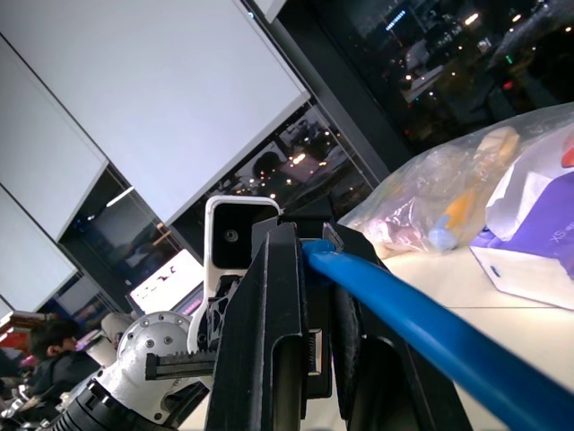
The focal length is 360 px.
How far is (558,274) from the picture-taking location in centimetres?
26.7

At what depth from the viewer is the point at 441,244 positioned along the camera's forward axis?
0.460 m

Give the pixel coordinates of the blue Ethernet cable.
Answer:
[421, 327]

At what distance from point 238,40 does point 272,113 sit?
0.230m

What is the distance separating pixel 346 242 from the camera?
0.268 feet

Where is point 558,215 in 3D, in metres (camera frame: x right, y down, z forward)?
(0.211, 0.001, 0.268)

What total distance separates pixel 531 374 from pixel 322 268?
3.6 cm

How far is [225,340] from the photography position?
0.061 m

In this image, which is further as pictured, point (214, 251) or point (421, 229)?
point (421, 229)

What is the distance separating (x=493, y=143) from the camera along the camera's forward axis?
19.38 inches

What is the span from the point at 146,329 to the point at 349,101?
2.973ft

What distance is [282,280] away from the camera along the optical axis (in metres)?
0.067

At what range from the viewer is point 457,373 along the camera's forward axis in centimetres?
4.3

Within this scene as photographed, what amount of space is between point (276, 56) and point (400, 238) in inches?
27.99

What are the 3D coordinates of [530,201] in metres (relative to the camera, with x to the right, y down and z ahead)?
(0.210, -0.011, 0.297)

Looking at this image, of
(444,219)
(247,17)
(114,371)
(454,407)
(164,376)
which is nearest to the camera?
(454,407)

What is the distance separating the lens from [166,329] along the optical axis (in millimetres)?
248

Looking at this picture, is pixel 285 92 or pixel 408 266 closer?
pixel 408 266
